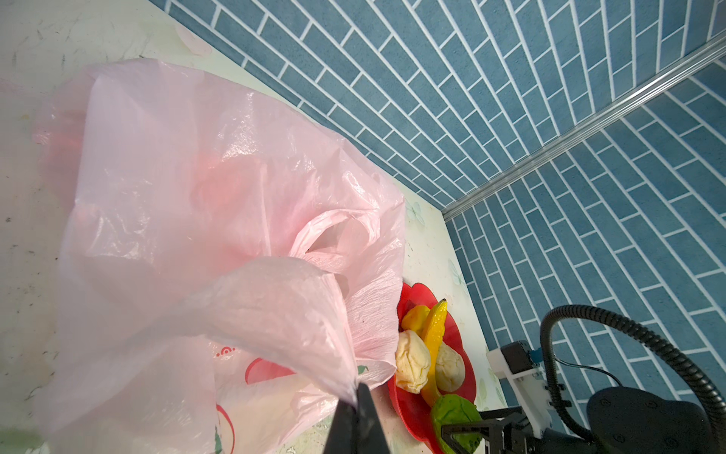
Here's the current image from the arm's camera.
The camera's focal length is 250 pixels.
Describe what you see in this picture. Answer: A crumpled pale pink plastic bag lies on a light-coloured surface next to a red dish of yellow, cream and green items, with robot gripper parts in view and a blue tiled wall behind.
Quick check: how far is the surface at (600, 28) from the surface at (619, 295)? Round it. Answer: 55cm
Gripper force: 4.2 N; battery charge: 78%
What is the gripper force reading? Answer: The gripper force reading is 4.2 N.
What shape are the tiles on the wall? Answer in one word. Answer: Rectangular
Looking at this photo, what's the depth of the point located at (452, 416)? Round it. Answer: 35cm
